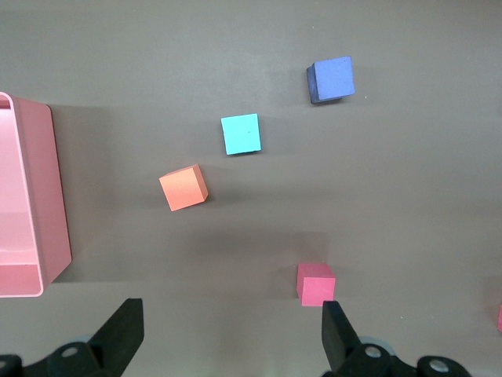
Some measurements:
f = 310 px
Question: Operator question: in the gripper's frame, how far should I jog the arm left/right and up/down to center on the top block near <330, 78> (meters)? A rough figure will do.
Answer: Move the gripper 0.13 m to the right and 0.21 m up.

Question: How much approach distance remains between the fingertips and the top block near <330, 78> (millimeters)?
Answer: Looks like 333 mm.

